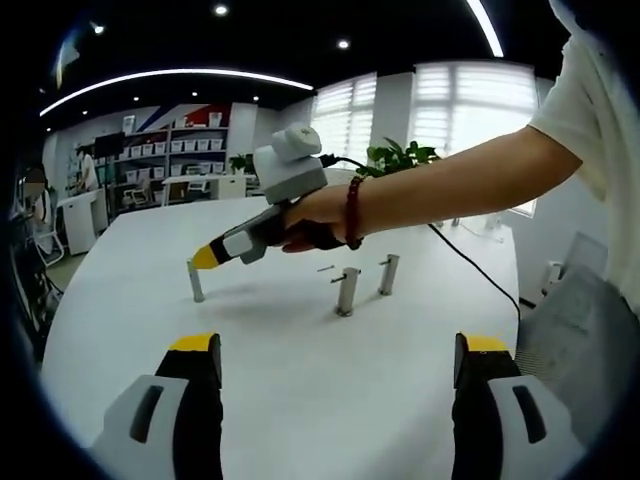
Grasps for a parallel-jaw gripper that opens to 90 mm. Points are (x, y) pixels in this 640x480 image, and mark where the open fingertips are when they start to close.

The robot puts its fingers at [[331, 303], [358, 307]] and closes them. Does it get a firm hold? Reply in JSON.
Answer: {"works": false, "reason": "slips"}

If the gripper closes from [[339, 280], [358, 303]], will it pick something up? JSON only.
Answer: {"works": true}

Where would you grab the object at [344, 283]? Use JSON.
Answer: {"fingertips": [[315, 295], [368, 289]]}

